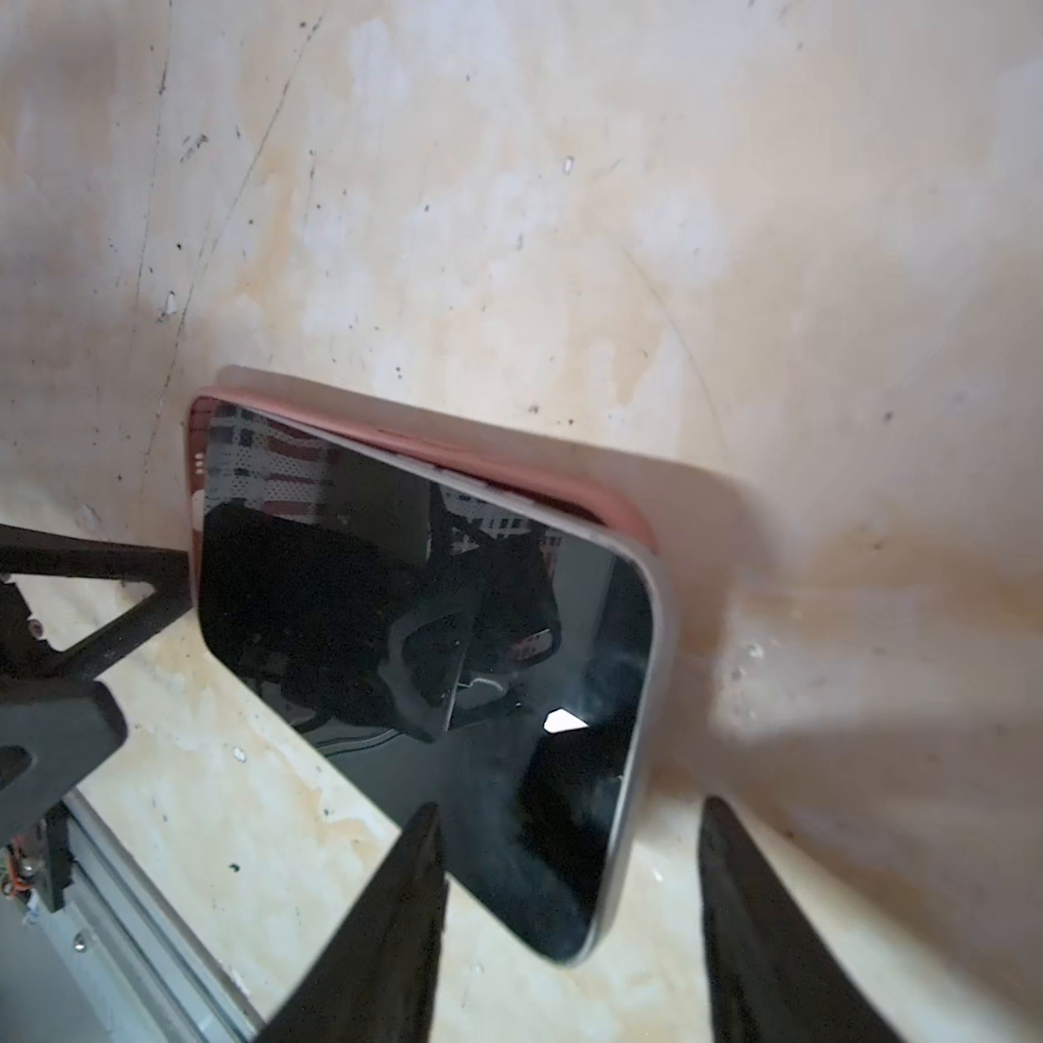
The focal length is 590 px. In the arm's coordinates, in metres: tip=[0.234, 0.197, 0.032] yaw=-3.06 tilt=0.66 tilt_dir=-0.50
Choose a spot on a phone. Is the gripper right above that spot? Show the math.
Phone: at (444, 621)
Spot straight below the gripper: (586, 810)
Error right in the image ≈ -0.034 m
Error up in the image ≈ 0.026 m
Image right, in the arm's axes = (cos(yaw), sin(yaw)) = (cos(-3.06), sin(-3.06)) = (-0.997, -0.082)
Image up, in the arm's axes = (-sin(yaw), cos(yaw)) = (0.082, -0.997)
Move = error right × image right + error up × image up = -0.034 × (-0.997, -0.082) + 0.026 × (0.082, -0.997) = (0.036, -0.023) m
Target = tip + move = (0.234, 0.197) + (0.036, -0.023) = (0.270, 0.174) m
Length of the move = √(0.036² + (-0.023)²) = 0.043 m
Lined up (within 0.02 m)? 0.043 ≥ 0.02, so no
